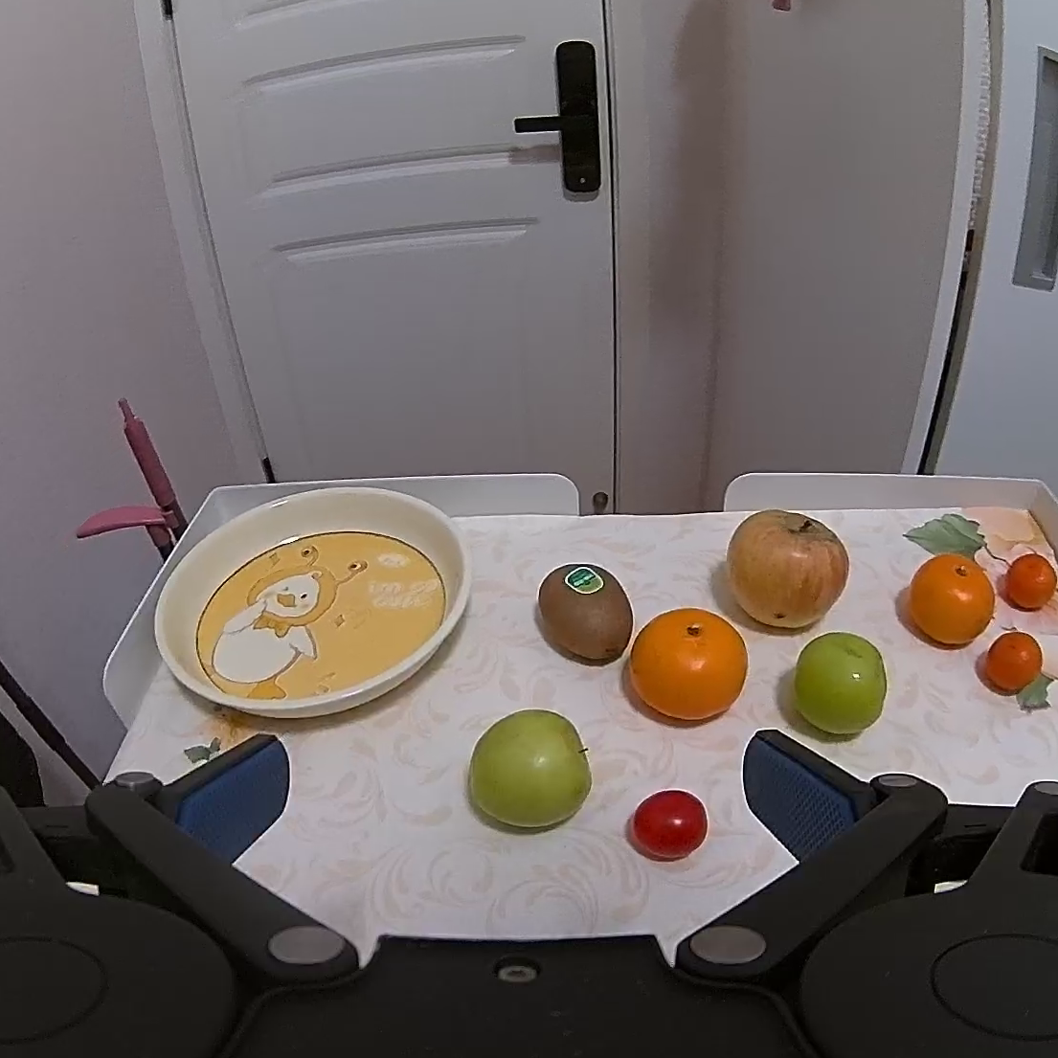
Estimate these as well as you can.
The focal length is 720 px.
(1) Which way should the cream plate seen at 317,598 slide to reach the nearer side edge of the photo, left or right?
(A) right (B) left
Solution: B
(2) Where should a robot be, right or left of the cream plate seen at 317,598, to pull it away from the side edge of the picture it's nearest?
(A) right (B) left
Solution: A
